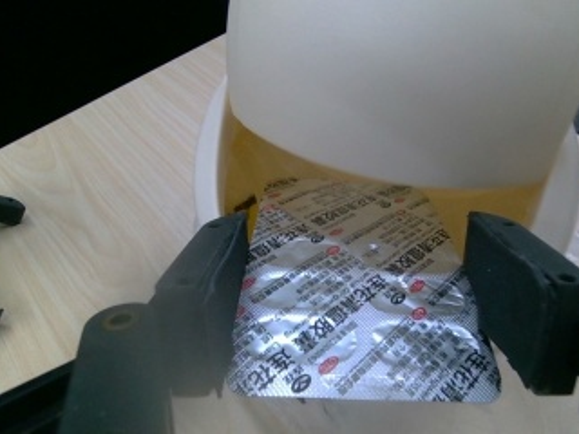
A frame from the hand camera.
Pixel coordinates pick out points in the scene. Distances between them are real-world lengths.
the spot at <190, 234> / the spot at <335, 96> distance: 24.8 cm.
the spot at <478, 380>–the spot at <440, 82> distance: 6.3 cm.
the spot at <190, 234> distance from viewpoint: 31.8 cm.
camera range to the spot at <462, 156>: 8.9 cm.
